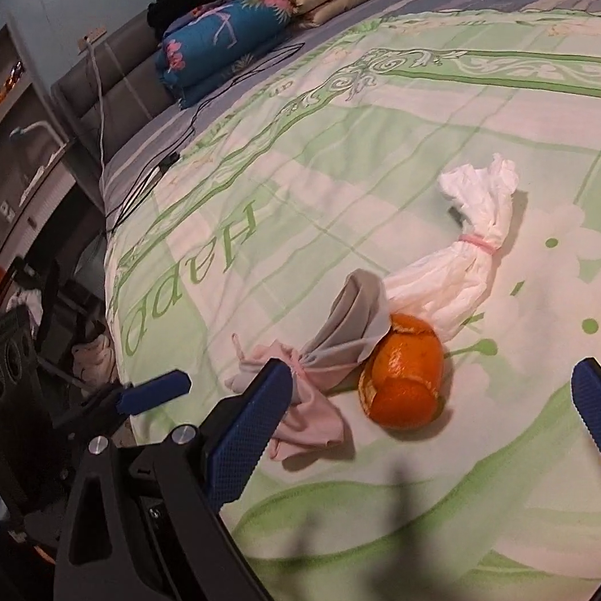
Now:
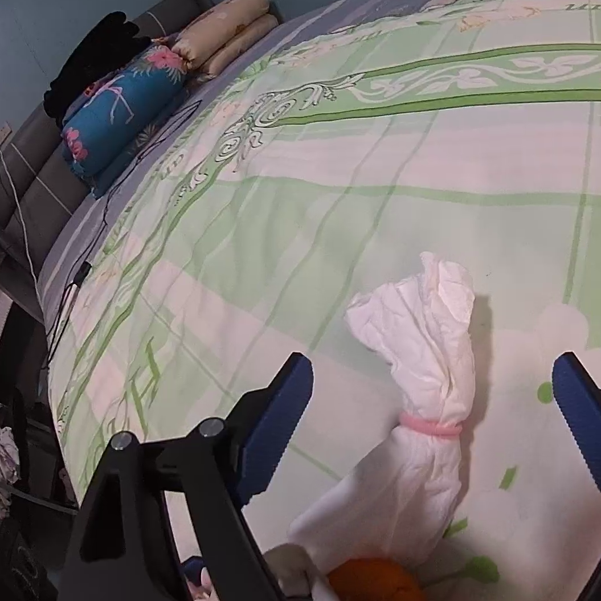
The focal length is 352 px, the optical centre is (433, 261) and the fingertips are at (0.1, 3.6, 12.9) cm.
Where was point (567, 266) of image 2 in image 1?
[580, 186]
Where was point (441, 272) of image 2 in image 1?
[503, 164]
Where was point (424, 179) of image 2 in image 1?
[500, 126]
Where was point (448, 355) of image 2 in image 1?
[498, 203]
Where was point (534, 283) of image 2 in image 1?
[557, 190]
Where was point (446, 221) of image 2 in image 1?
[510, 152]
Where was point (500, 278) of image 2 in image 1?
[536, 186]
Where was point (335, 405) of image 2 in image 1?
[411, 239]
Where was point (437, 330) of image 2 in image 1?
[495, 187]
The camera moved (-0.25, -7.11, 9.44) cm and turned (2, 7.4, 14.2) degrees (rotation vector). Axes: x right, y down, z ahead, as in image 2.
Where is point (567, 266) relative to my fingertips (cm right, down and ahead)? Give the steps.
Same point in image 1: (580, 186)
Lens distortion: too large to triangulate
Depth ≈ 15.7 cm
Right of the camera ≈ 6.3 cm
Down from the camera ≈ 0.2 cm
From the fingertips = (right, down, depth) − fingertips = (6.3, 0.2, 15.7) − (0.1, 3.6, 12.9) = (6.2, -3.4, 2.8) cm
Between the fingers? no
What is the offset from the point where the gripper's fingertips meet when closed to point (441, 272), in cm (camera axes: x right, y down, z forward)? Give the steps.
Same point in image 1: (503, 164)
Lens distortion: too large to triangulate
Depth ≈ 14.9 cm
Right of the camera = (x − centre x) × depth ÷ focal length = (441 − 433) × 14.9 ÷ 352 = 0.3 cm
Down from the camera = (y − centre y) × depth ÷ focal length = (272 − 261) × 14.9 ÷ 352 = 0.5 cm
From the fingertips = (right, down, depth) − fingertips = (0.3, 0.5, 14.9) − (0.1, 3.6, 12.9) = (0.2, -3.1, 2.0) cm
Between the fingers? no
